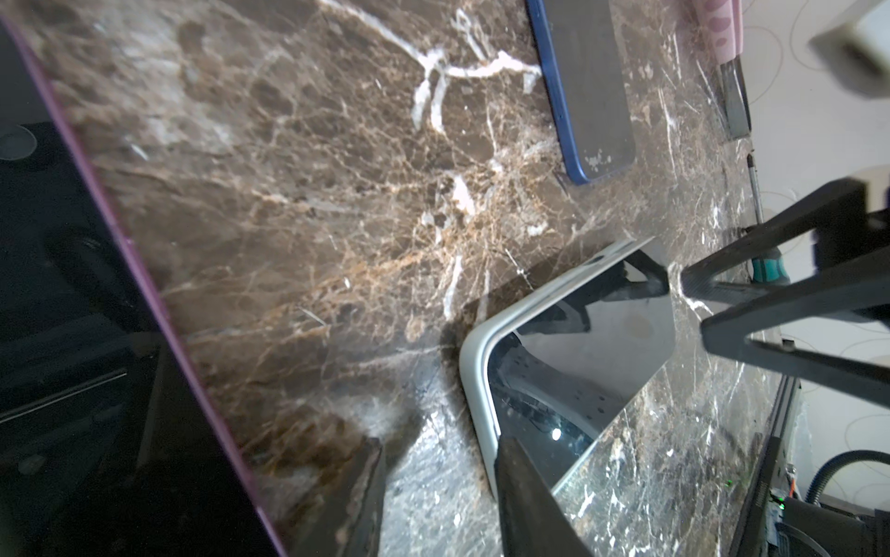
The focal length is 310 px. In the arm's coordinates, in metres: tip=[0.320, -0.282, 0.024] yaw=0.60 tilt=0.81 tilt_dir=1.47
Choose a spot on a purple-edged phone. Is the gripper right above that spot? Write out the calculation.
Purple-edged phone: pixel (73, 288)
Going straight down, the gripper lands at: (413, 443)
Offset right in the image: about -0.080 m
Offset up in the image: about 0.045 m
Image right, in the arm's axes = (cos(yaw), sin(yaw)) = (cos(0.60), sin(0.60)) = (0.825, 0.565)
Image up, in the arm's axes = (-sin(yaw), cos(yaw)) = (-0.565, 0.825)
Move = offset right * image right + offset up * image up = -0.080 * (0.825, 0.565) + 0.045 * (-0.565, 0.825) = (-0.091, -0.008) m
New position = tip + move = (0.320, -0.282) + (-0.091, -0.008) = (0.229, -0.290) m
Distance to move = sqrt((-0.091)^2 + (-0.008)^2) = 0.091 m
Lined up (within 0.02 m)? 0.091 >= 0.02, so no
